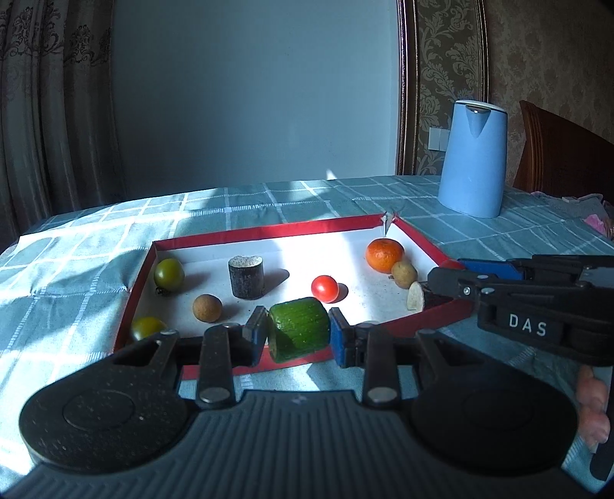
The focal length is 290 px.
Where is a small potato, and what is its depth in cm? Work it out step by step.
Location: (404, 273)
Edge pixels: (394, 282), (413, 266)
Apparent size = √((413 - 394)² + (282 - 266)²) = 25 px
Actual size ≈ 2.6 cm
Depth = focal length × actual size / apparent size = 290 × 2.6 / 25 = 30.2 cm
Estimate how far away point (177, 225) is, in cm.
43.9
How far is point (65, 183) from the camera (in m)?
0.73
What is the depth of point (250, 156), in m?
1.11
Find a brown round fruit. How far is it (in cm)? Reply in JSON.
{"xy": [207, 308], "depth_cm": 23.2}
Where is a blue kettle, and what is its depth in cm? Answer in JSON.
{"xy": [473, 157], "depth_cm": 46.1}
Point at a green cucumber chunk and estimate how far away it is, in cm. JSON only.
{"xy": [298, 329], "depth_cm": 13.5}
